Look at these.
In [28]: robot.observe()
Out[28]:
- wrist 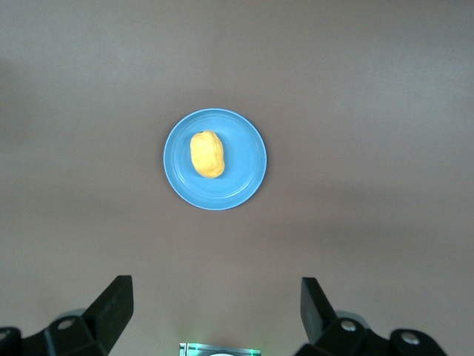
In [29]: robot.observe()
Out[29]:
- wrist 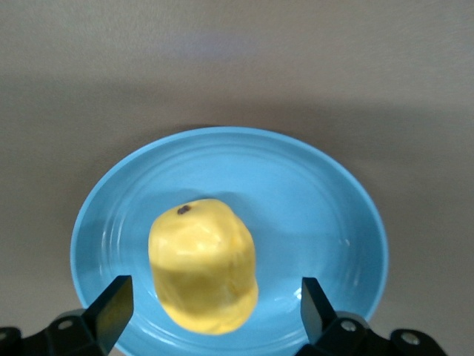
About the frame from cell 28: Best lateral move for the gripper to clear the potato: right.
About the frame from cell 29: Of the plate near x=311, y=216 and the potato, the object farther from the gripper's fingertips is the plate.
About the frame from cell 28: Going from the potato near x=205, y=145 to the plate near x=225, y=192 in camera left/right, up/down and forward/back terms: 0.031 m right, 0.089 m down and 0.060 m forward.
